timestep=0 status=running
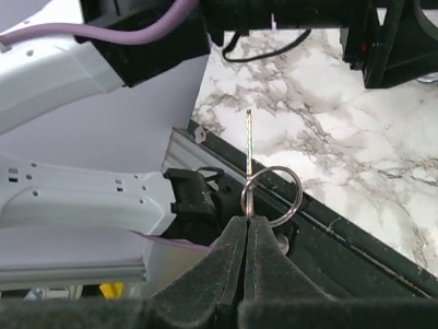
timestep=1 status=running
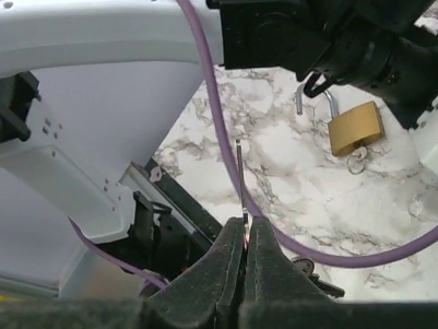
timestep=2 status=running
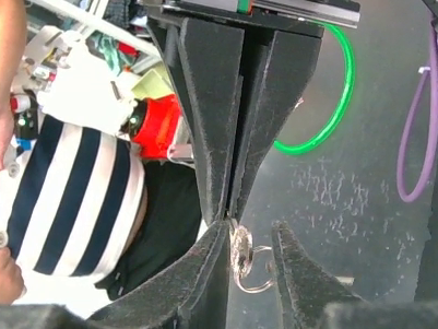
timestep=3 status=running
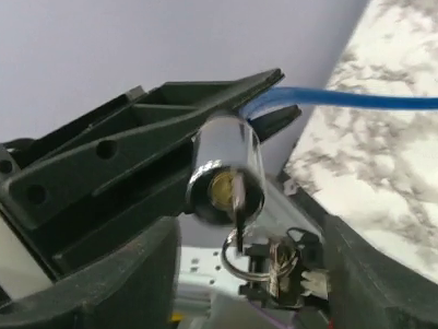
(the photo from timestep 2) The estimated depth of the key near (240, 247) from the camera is 152 millimetres.
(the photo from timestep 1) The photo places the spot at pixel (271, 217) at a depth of 560 millimetres.
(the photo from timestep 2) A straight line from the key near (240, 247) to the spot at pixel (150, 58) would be 1978 millimetres long.
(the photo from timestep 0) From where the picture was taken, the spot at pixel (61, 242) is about 815 millimetres away.
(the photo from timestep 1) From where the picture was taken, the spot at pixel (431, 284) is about 381 millimetres away.
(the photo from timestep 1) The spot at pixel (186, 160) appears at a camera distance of 756 millimetres.
